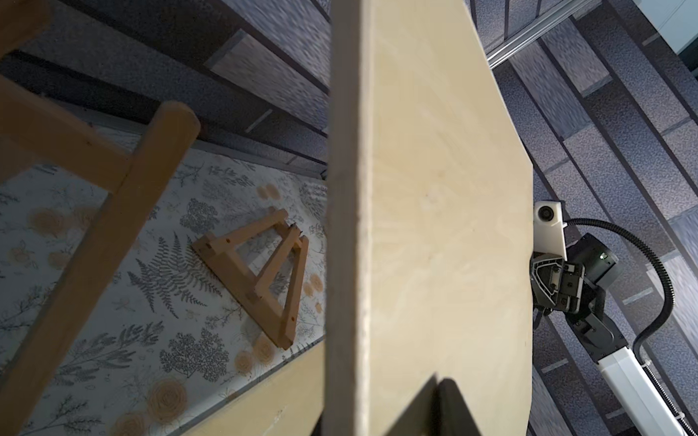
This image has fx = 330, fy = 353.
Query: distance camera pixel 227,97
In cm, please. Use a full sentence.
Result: Seen from the camera, pixel 227,97 lies at a depth of 59 centimetres.
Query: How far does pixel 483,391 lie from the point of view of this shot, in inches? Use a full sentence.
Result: The camera is separated from pixel 483,391 by 6 inches.
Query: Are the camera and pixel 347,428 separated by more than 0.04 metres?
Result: yes
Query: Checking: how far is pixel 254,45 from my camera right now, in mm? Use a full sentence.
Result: From the lens, pixel 254,45 is about 520 millimetres away.
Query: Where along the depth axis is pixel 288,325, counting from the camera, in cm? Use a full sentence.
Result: The camera sees pixel 288,325 at a depth of 53 centimetres.
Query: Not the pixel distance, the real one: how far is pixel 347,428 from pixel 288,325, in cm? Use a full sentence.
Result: A string stretched from pixel 347,428 to pixel 288,325 would measure 49 centimetres.
